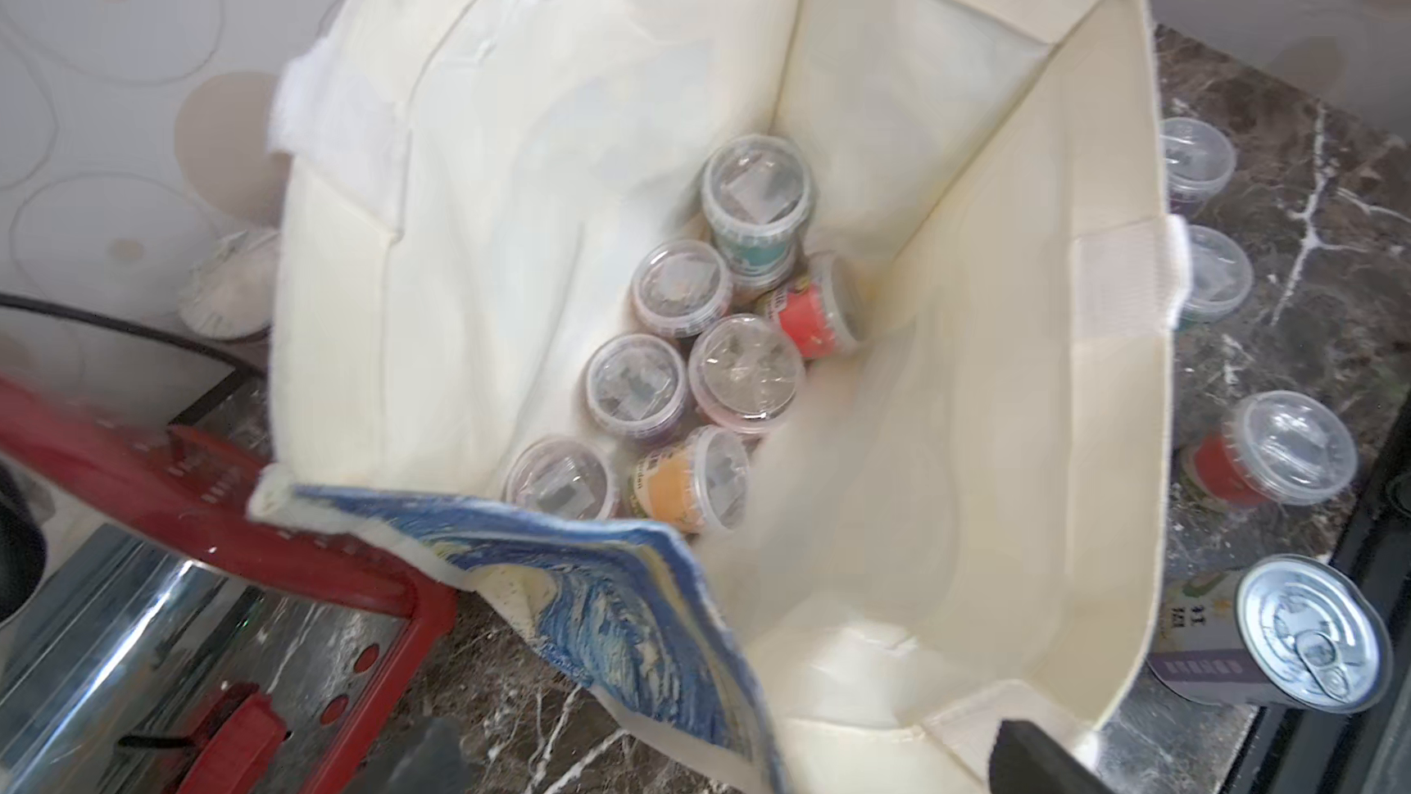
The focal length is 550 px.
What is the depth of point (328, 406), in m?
0.126
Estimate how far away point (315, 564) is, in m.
0.271
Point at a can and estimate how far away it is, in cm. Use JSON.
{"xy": [1271, 635], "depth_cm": 29.2}
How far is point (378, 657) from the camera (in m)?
0.324
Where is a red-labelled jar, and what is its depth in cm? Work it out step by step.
Pixel: (1277, 454)
Opposite edges: (1266, 393), (1270, 501)
Size in pixels = sqrt((1270 - 1266)**2 + (501 - 393)**2) = 108 px
Actual size ~ 6.7 cm
Depth = focal length * actual size / size in pixels = 550 * 6.7 / 108 = 34.1 cm
